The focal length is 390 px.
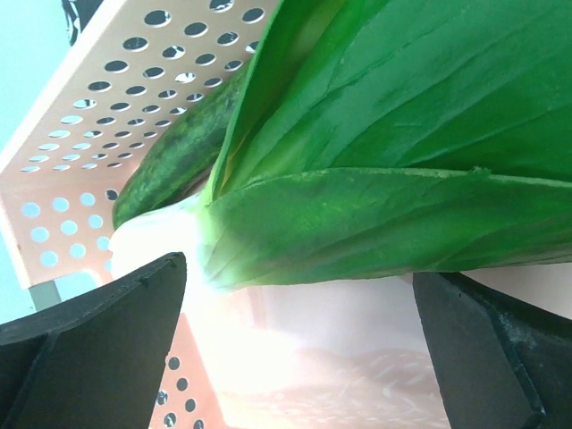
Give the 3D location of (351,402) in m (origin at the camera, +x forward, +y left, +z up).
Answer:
(0.197, -0.034, -0.098)

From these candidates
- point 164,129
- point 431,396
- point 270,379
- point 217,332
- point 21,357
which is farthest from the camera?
point 217,332

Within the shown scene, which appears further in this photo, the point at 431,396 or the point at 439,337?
the point at 431,396

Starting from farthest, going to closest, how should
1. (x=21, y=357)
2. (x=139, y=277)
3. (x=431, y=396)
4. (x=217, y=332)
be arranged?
(x=217, y=332) → (x=431, y=396) → (x=139, y=277) → (x=21, y=357)

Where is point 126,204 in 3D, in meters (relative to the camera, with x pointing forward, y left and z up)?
(0.220, 0.089, 0.006)

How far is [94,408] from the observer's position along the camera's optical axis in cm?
8.8

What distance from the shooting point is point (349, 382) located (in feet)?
0.642

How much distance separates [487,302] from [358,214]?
0.126 ft

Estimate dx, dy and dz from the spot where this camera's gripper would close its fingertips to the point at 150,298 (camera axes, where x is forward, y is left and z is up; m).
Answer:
(-0.030, 0.046, -0.007)

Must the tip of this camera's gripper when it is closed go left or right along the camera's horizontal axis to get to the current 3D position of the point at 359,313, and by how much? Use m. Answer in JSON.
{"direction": "right", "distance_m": 0.031}

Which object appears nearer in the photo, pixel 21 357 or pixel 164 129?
pixel 21 357

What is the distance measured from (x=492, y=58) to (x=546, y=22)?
0.012 metres

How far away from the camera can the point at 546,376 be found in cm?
6.6

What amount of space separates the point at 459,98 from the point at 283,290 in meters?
0.148

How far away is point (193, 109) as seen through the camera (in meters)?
0.186

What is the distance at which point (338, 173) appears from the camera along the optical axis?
0.311 ft

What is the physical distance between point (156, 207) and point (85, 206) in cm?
5.8

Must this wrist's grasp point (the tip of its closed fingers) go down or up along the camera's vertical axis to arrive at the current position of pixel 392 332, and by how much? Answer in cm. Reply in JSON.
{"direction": "down", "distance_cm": 3.5}

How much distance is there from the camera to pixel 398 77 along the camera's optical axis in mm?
89

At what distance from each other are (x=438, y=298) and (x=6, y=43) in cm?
34.5

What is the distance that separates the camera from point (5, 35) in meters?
0.295

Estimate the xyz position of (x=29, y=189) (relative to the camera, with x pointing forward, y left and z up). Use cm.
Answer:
(22.0, 14.3, 1.4)

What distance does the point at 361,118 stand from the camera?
96mm

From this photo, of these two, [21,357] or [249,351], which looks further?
[249,351]

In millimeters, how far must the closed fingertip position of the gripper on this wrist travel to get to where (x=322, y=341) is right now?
72

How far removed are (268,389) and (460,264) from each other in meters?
0.175

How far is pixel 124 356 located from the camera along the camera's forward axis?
0.102 meters
